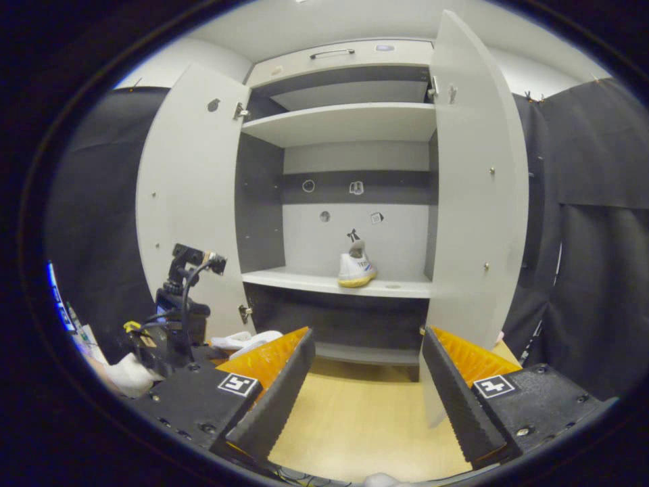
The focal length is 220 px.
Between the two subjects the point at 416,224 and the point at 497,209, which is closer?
the point at 497,209

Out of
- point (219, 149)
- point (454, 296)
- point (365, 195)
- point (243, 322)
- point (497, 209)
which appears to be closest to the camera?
point (497, 209)

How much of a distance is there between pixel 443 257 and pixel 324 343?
1.314 feet

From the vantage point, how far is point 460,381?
0.213 ft

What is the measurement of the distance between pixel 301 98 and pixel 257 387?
30.80 inches

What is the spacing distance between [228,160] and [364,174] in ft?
1.337

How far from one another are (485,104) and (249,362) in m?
0.299

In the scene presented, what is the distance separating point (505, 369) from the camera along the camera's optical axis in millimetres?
58

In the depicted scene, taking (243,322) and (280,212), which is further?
(280,212)

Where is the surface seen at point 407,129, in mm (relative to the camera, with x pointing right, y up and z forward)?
(202, 350, 471)

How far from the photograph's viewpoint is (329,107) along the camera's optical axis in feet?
1.293

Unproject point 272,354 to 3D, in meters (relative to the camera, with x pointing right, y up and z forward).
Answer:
(-0.035, -0.074, 0.112)

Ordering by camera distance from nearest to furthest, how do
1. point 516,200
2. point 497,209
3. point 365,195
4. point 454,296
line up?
point 516,200
point 497,209
point 454,296
point 365,195

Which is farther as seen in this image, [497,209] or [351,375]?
[351,375]

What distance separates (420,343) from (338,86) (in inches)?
33.83

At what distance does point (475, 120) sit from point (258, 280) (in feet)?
1.810

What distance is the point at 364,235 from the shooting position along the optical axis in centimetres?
67.8

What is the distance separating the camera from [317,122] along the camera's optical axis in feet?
1.524

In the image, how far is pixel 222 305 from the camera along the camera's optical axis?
45.2cm

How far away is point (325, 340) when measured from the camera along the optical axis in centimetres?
53.7

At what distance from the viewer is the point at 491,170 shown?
0.469 feet

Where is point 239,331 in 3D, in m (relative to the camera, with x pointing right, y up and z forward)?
(-0.233, -0.250, 0.492)

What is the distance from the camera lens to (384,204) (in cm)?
63.8
